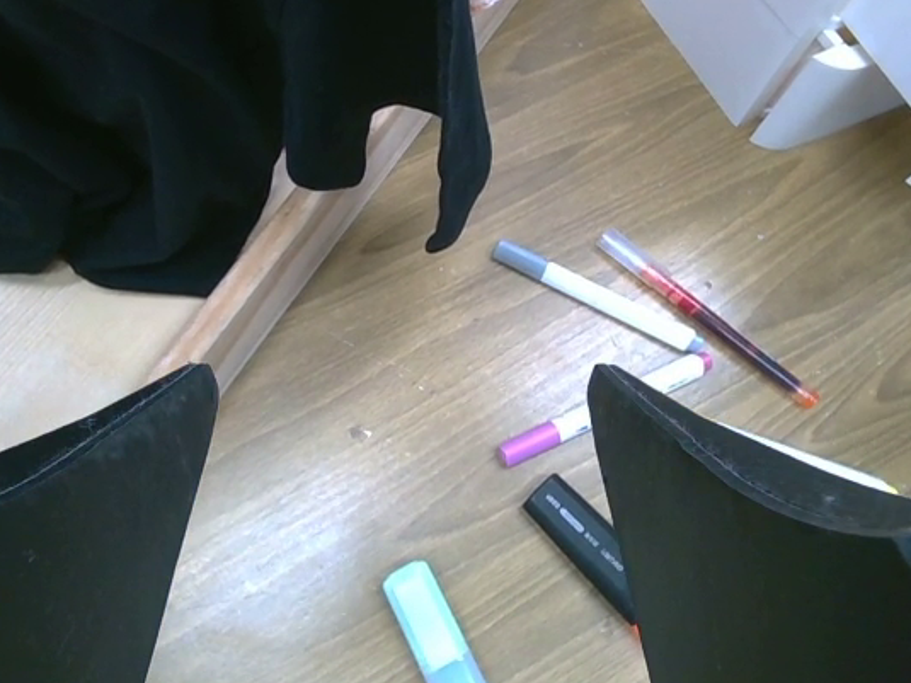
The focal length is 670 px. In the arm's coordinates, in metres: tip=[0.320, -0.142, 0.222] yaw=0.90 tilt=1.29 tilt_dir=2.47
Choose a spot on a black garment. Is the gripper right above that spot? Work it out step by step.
Black garment: at (108, 55)
Where the gripper would land: (414, 496)
Gap right in the picture ≈ -0.105 m
Gap up in the picture ≈ 0.127 m
Picture right, in the arm's axes = (cos(yaw), sin(yaw)) = (cos(0.90), sin(0.90)) = (0.622, 0.783)
Picture up, in the arm's axes = (-sin(yaw), cos(yaw)) = (-0.783, 0.622)
Move = gap right * picture right + gap up * picture up = -0.105 * (0.622, 0.783) + 0.127 * (-0.783, 0.622) = (-0.165, -0.003) m
New position = tip + move = (0.320, -0.142) + (-0.165, -0.003) = (0.155, -0.145) m
Length of the move = sqrt((-0.165)^2 + (-0.003)^2) = 0.165 m
Lined up (within 0.02 m)? 0.165 >= 0.02, so no
